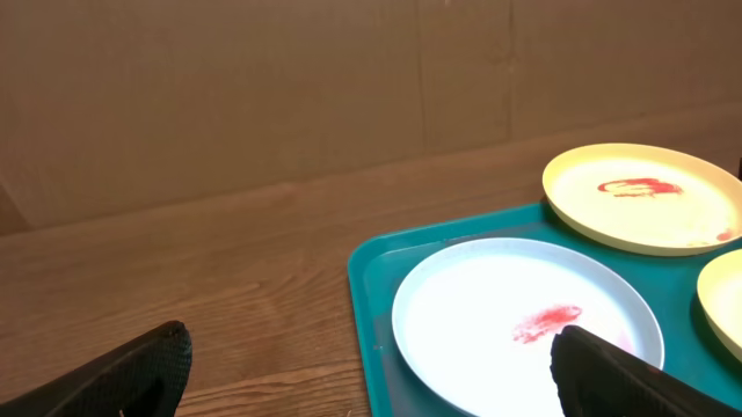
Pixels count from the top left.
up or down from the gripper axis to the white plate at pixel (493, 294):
down
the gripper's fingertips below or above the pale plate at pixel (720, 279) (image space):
below
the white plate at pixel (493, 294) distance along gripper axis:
18.8 centimetres
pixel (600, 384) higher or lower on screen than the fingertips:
lower
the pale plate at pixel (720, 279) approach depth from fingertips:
16.6 centimetres
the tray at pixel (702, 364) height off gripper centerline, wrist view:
down 12.8 centimetres
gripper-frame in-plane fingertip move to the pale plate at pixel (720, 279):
right 27.1 centimetres, then down 10.3 centimetres
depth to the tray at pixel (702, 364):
24.7 centimetres
